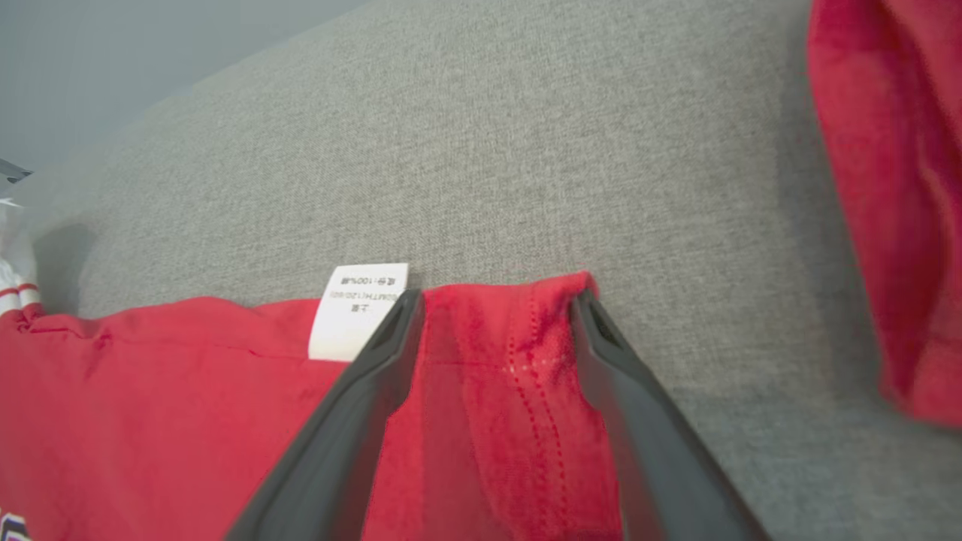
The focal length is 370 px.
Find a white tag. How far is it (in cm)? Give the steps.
Location: (360, 312)
Edges: (311, 358), (381, 264)
Size in the image = sqrt((381 - 311)^2 + (358 - 264)^2) = 117 px
Actual size ≈ 3.4 cm
Depth = focal length * actual size / size in the image = 370 * 3.4 / 117 = 10.8 cm
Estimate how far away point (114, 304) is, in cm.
17.0
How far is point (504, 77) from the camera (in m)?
0.14
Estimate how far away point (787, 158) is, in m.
0.09
